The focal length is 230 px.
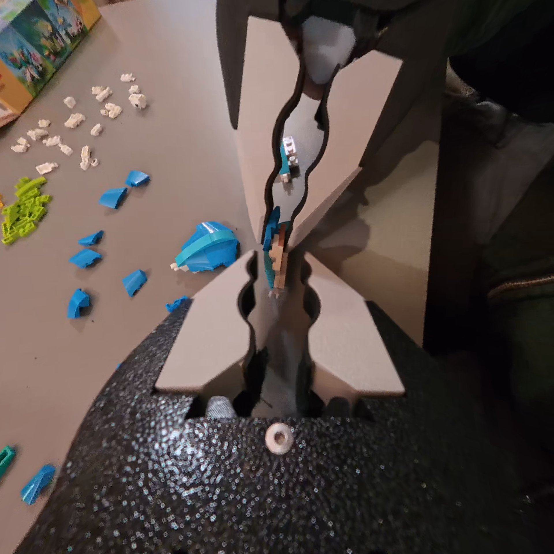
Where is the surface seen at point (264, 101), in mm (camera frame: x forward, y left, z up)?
(107, 6, 81)

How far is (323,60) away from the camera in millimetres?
116

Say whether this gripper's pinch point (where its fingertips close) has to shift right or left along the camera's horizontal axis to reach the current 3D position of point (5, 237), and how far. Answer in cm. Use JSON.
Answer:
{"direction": "left", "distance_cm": 27.6}

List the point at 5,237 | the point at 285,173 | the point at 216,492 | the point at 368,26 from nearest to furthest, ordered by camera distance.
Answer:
the point at 216,492
the point at 368,26
the point at 285,173
the point at 5,237

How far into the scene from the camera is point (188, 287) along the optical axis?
17.3cm

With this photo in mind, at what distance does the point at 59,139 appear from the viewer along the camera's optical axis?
0.288 m

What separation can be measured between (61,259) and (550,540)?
414mm

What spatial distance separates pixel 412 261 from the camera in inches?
5.71

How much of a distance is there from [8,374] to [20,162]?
0.273 m

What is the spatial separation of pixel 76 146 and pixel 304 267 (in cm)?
33.7

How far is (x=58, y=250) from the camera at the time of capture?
0.218 meters

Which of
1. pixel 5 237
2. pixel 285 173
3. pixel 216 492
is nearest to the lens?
pixel 216 492

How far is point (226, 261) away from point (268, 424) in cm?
12.4

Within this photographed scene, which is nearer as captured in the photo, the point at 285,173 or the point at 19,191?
the point at 285,173

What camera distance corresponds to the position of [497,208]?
240 mm

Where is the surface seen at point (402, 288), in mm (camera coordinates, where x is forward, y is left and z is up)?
(140, -76, -7)

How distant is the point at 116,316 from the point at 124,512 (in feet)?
0.551

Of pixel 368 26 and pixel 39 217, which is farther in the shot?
pixel 39 217

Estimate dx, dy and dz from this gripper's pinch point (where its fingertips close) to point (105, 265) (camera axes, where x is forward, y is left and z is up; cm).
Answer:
(4.7, 14.7, -0.6)

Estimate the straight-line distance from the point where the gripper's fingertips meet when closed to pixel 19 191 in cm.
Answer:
31.1

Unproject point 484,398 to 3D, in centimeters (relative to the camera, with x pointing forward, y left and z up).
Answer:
(20.0, -17.8, -10.5)

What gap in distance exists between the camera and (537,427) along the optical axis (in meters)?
0.131

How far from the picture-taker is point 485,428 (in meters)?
0.187

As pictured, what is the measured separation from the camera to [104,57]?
13.93 inches

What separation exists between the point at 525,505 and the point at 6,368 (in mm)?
383

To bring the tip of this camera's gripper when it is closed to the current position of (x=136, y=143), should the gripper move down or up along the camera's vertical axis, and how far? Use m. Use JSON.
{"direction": "up", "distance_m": 0.131}
